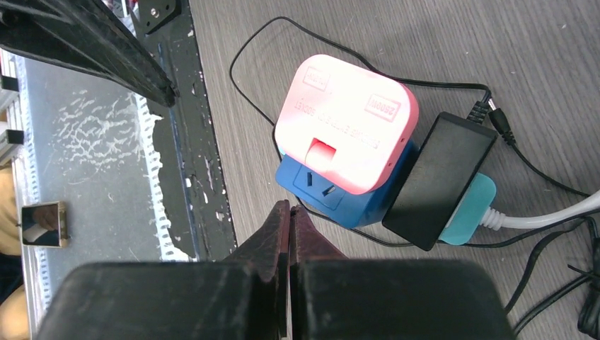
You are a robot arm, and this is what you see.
How far into the scene is the black power brick located at (439, 180), counting from the camera?
[A] 0.16 m
[B] 0.09 m
Answer: [A] 0.16 m
Check whether the distance from the camera to the spot at (337, 146) exceeds 0.3 m.
[A] Yes
[B] No
Answer: [B] No
Does the blue adapter located at (354, 206) lie beyond 0.3 m of the camera?
[A] No
[B] Yes
Answer: [A] No
